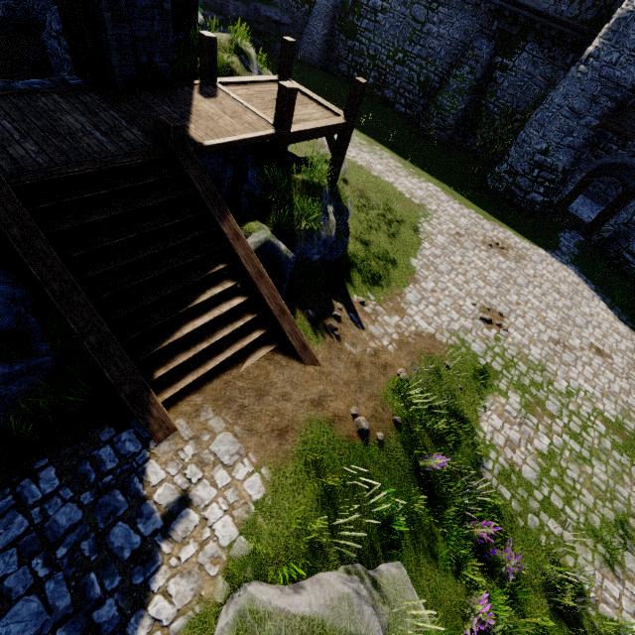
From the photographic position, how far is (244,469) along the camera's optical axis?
512cm

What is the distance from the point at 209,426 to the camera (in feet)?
17.5

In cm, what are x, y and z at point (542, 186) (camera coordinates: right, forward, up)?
(1349, 1906, 789)

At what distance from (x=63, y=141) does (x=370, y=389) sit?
7.80 m

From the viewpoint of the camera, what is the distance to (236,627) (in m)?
3.78

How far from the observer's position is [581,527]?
7.91 metres

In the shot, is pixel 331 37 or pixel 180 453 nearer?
pixel 180 453

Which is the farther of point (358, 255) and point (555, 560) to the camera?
point (358, 255)

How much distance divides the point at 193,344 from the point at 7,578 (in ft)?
11.7

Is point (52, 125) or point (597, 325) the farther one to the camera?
point (597, 325)

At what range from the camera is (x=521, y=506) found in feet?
25.9

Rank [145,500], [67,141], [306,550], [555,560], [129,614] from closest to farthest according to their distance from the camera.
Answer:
[129,614]
[145,500]
[306,550]
[67,141]
[555,560]

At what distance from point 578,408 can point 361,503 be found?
890 centimetres

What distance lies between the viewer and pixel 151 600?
390 cm

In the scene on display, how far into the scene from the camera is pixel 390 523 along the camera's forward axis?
20.3ft

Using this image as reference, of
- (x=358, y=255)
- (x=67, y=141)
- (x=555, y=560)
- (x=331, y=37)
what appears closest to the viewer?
(x=67, y=141)

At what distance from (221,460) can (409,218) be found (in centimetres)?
1350

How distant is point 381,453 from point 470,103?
2568 centimetres

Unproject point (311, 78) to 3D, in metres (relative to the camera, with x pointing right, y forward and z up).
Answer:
(-0.51, 24.95, 18.75)

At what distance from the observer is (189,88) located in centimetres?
824

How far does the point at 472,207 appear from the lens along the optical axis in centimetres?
1756

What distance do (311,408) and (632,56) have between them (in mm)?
22224

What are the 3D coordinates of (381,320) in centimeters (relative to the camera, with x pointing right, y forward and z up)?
(209, 1036, -11)
